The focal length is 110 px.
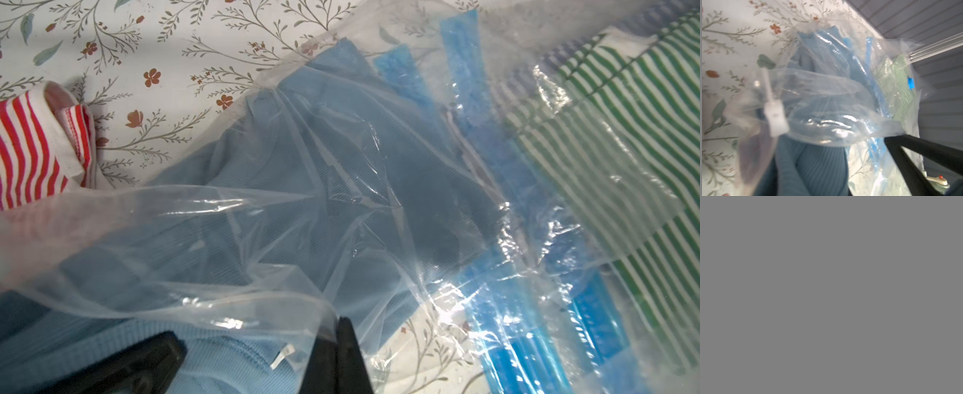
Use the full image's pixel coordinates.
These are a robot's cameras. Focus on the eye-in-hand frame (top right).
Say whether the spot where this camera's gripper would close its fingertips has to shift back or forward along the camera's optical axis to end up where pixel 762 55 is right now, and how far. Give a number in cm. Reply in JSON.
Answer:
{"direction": "forward", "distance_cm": 4.3}

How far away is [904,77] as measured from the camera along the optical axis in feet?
1.308

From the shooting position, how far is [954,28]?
452mm

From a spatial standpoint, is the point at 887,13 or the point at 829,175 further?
the point at 887,13

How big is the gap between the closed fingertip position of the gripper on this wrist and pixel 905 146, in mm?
68

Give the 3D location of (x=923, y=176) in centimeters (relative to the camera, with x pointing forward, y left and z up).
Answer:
(10.5, -8.2, -6.6)

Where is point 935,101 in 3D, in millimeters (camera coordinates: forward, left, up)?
(535, -467, -14)

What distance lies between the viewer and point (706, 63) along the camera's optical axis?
0.103 metres

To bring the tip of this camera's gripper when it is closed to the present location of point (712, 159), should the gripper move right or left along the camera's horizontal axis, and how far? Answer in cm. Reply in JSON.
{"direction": "left", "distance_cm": 10.8}

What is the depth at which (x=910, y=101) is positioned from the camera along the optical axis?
1.323 ft

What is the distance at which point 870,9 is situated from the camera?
1.192ft

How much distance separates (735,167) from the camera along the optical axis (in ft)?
0.350

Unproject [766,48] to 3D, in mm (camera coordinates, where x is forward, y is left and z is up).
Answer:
(143, 89, 62)

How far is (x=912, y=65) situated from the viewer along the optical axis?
2.029 ft

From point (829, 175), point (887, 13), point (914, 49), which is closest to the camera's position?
point (829, 175)

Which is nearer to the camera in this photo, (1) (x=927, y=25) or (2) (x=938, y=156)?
(2) (x=938, y=156)

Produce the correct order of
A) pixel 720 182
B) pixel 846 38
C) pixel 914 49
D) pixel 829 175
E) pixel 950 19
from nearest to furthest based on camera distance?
pixel 829 175, pixel 720 182, pixel 846 38, pixel 950 19, pixel 914 49

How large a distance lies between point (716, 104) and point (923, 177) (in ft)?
0.683

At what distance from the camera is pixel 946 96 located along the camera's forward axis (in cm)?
50.8

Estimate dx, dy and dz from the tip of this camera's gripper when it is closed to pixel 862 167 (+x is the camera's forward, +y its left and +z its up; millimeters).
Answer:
(143, -69, -88)

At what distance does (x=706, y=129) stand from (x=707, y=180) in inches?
1.71

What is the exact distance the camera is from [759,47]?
0.450 ft

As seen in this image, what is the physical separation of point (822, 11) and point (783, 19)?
0.323 feet

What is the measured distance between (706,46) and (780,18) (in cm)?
10.1

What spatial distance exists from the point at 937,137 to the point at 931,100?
0.153 m

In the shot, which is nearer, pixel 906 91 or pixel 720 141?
pixel 720 141

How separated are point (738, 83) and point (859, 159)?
0.789 ft
